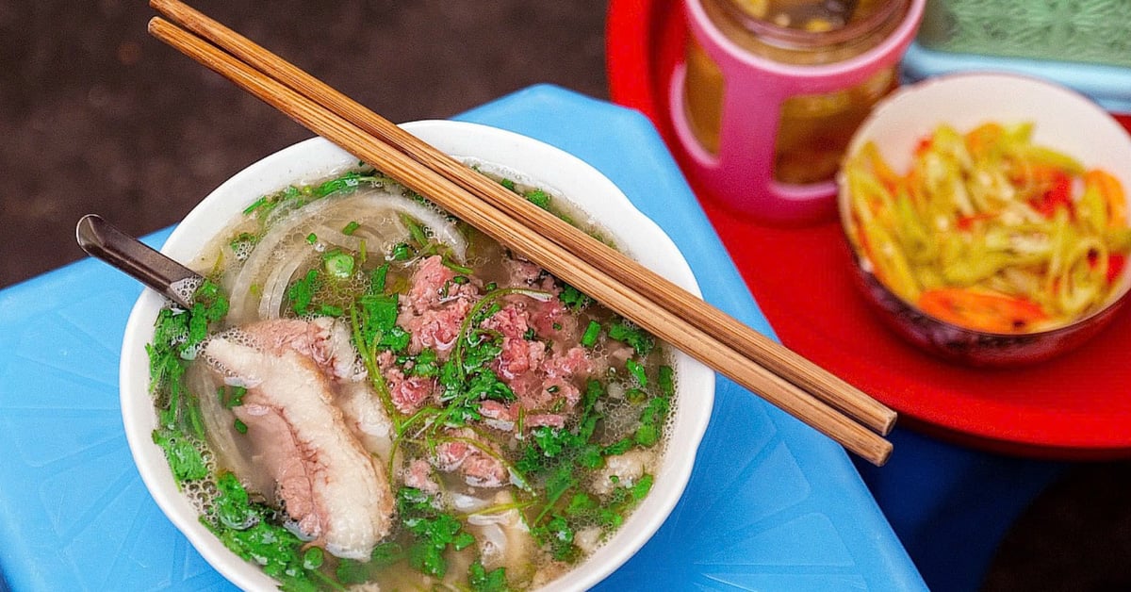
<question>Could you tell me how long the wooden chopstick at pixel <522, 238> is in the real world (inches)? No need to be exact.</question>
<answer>Estimated 9 in.</answer>
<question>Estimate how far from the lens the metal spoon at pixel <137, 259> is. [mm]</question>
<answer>The camera is 412 mm from the metal spoon at pixel <137, 259>.</answer>
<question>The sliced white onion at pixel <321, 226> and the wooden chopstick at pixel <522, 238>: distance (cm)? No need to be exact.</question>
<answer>Around 7 cm, point to point.</answer>
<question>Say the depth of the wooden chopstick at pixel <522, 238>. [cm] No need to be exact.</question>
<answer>The depth is 43 cm.</answer>
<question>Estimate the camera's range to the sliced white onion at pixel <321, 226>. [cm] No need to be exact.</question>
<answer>That's 46 cm.</answer>
